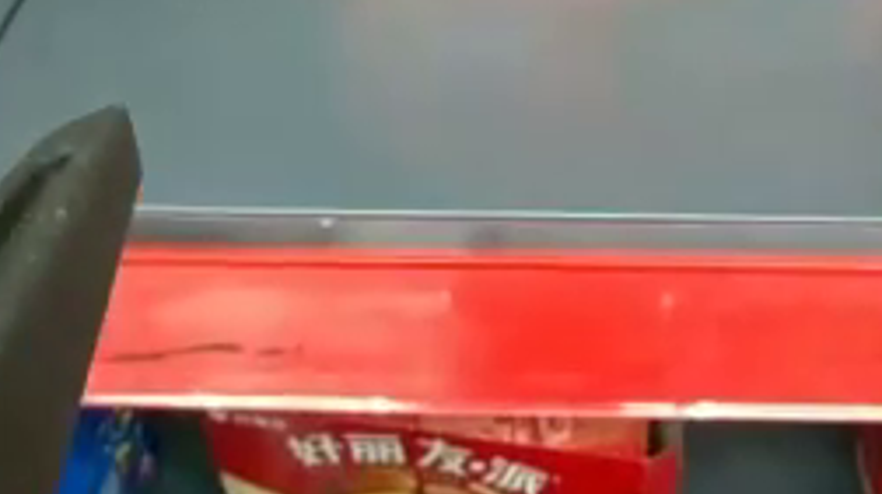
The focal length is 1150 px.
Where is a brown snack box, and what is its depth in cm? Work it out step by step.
Location: (463, 481)
Edge pixels: (221, 475), (676, 483)
Apparent span = sqrt((676 - 221)^2 + (483 - 475)^2) = 455 px
Physical span ≈ 24.2 cm
Distance = focal length * physical span / apparent span = 1150 * 24.2 / 455 = 61.2 cm
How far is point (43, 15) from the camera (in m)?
0.33
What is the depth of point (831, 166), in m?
0.28
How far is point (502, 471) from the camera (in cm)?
58.8
